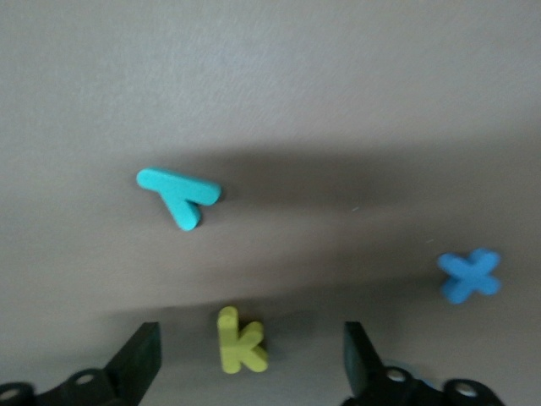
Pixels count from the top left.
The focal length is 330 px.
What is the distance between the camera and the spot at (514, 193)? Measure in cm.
15.8 cm
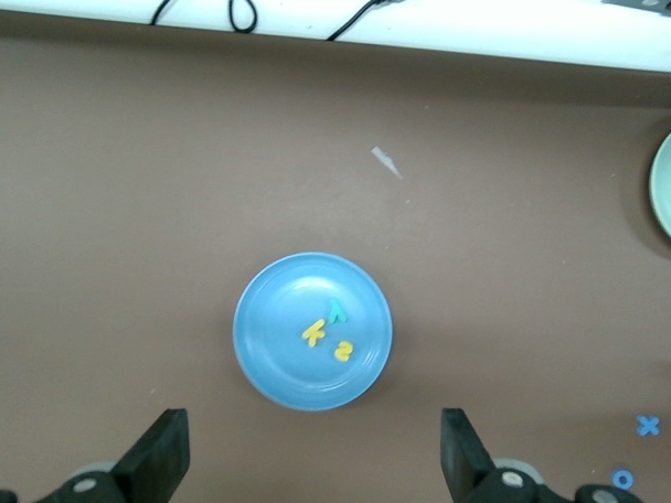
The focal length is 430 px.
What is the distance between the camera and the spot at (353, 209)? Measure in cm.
56.0 cm
